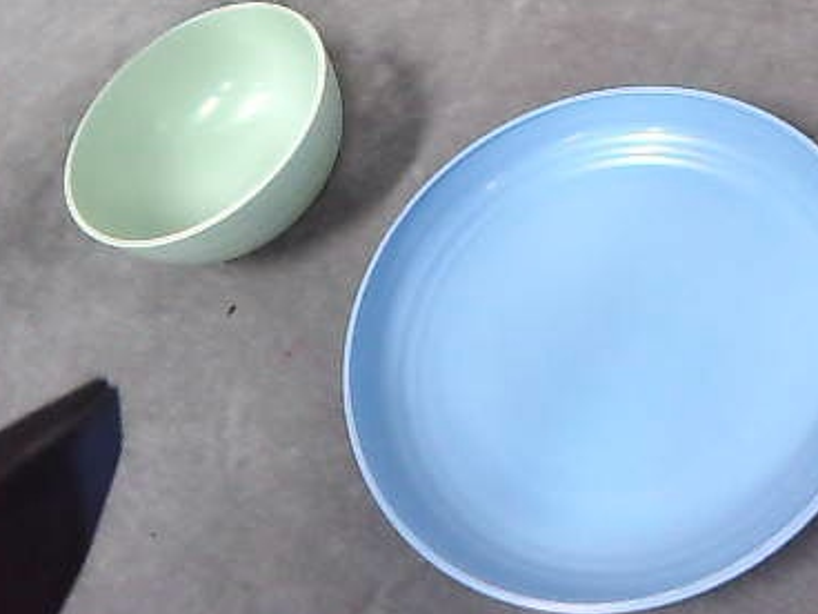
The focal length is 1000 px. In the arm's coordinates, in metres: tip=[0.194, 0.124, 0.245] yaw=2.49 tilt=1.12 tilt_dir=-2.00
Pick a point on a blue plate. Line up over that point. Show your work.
Blue plate: pixel (619, 321)
Going straight down, the gripper lands: below the picture
Error right in the picture ≈ -0.039 m
Error up in the picture ≈ 0.140 m
Picture right, in the arm's axes = (cos(yaw), sin(yaw)) = (cos(2.49), sin(2.49)) = (-0.795, 0.606)
Picture up, in the arm's axes = (-sin(yaw), cos(yaw)) = (-0.606, -0.795)
Move = error right × picture right + error up × picture up = -0.039 × (-0.795, 0.606) + 0.140 × (-0.606, -0.795) = (-0.054, -0.135) m
New position = tip + move = (0.194, 0.124) + (-0.054, -0.135) = (0.140, -0.011) m
Length of the move = √((-0.054)² + (-0.135)²) = 0.145 m
Lined up to begin with (within 0.02 m)? 0.145 ≥ 0.02, so no
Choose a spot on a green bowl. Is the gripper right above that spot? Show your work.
Green bowl: pixel (205, 147)
Going straight down, the gripper lands: below the picture
Error right in the picture ≈ -0.249 m
Error up in the picture ≈ 0.290 m
Picture right, in the arm's axes = (cos(yaw), sin(yaw)) = (cos(2.49), sin(2.49)) = (-0.795, 0.606)
Picture up, in the arm's axes = (-sin(yaw), cos(yaw)) = (-0.606, -0.795)
Move = error right × picture right + error up × picture up = -0.249 × (-0.795, 0.606) + 0.290 × (-0.606, -0.795) = (0.022, -0.381) m
New position = tip + move = (0.194, 0.124) + (0.022, -0.381) = (0.216, -0.257) m
Length of the move = √(0.022² + (-0.381)²) = 0.382 m
Lined up (within 0.02 m)? 0.382 ≥ 0.02, so no
